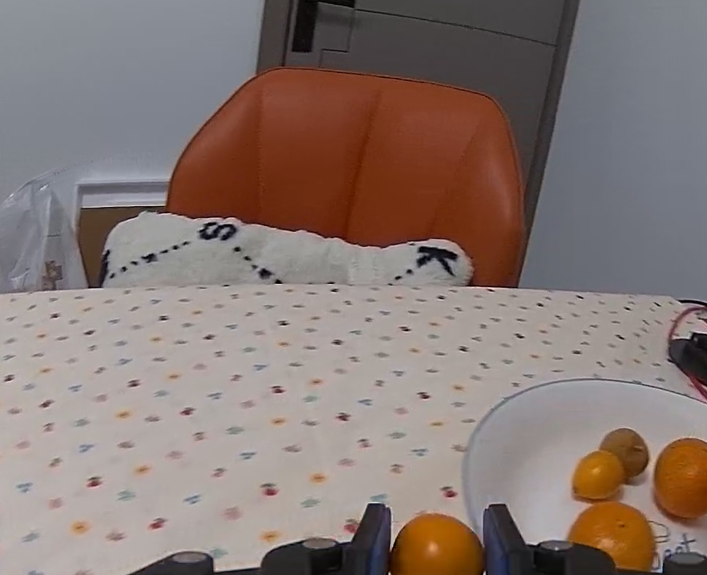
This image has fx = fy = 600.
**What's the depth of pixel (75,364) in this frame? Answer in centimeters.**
35.6

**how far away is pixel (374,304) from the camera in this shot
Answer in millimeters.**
473

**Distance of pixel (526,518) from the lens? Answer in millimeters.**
250

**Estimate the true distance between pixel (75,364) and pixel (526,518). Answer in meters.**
0.287

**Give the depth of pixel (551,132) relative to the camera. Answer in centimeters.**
173.4

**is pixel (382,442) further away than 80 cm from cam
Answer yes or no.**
No

